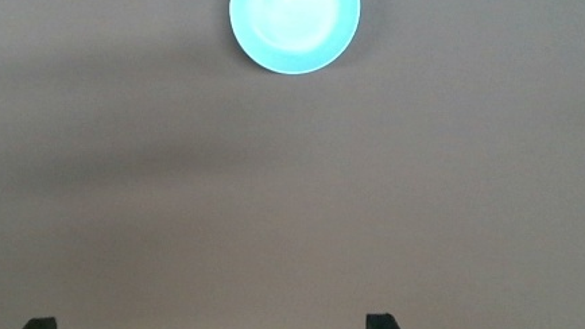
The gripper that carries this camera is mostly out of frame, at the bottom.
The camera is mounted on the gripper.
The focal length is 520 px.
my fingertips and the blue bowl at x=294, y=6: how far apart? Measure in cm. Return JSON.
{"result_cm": 40.1}

